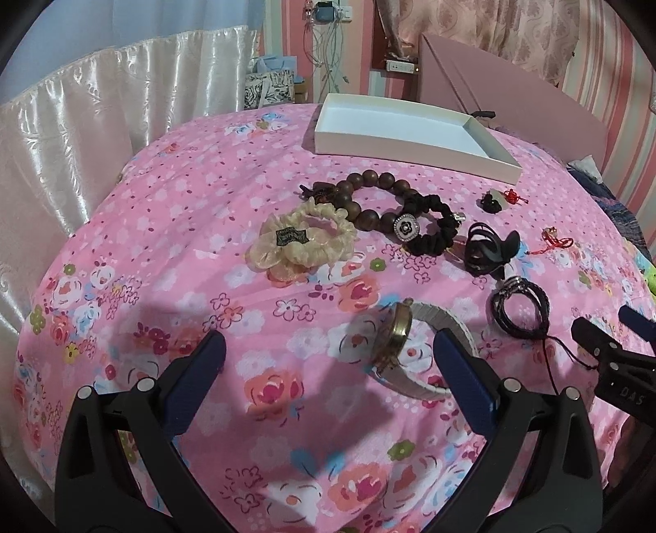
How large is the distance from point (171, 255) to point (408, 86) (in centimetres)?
140.4

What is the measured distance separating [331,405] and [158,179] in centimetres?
35.1

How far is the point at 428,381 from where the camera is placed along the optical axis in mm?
144

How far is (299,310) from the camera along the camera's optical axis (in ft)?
0.59

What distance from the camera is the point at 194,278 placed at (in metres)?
0.19

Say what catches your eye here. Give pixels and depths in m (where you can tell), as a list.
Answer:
- pale mesh band (411, 387)
- dark label (303, 241): 0.202 m
- square white flower charm (406, 228): 0.211 m
- pink floral bedspread (171, 230): 0.231 m

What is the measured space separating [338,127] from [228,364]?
39.4 cm

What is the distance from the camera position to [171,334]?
159 mm

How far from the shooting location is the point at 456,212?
0.841 ft

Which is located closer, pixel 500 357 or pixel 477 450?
pixel 477 450

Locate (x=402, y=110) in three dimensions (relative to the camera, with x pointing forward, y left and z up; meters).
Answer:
(0.463, -0.162, 0.325)

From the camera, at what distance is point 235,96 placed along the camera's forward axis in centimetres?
61.5

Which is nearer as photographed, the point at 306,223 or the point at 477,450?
the point at 477,450

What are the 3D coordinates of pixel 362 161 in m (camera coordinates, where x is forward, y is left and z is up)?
(0.321, -0.046, 0.133)

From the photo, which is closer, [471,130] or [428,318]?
[428,318]

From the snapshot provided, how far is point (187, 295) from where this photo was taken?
179mm

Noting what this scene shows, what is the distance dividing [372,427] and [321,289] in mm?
106

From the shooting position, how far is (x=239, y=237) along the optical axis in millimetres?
224
